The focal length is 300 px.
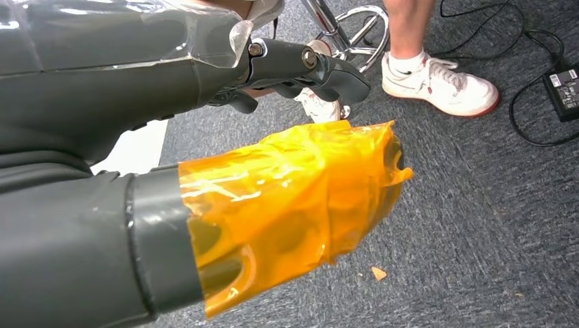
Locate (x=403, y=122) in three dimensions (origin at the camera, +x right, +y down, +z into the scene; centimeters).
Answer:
(30.4, -11.5, 78.6)

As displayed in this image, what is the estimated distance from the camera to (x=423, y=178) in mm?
689

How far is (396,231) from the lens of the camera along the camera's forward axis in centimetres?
67.4

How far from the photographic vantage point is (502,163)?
23.76 inches

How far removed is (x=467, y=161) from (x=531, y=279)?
252mm

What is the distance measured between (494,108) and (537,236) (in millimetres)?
291

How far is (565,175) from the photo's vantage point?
532 millimetres

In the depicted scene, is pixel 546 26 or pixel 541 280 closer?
pixel 541 280

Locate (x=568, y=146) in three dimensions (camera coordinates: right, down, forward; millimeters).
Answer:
(522, -36, 548)

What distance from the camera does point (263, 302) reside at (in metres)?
0.786

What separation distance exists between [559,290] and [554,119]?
32.5 centimetres

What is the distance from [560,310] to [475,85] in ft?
1.468

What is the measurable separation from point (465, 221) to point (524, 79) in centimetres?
34.9

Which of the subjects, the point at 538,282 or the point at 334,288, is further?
the point at 334,288

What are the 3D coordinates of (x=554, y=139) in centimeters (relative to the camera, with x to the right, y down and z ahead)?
(51.3, -5.0, 56.5)

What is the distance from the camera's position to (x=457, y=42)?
79.7 cm

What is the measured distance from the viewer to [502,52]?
70.8 cm

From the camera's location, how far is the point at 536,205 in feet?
1.771

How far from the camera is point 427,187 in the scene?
675 millimetres

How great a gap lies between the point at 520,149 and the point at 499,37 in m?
0.322
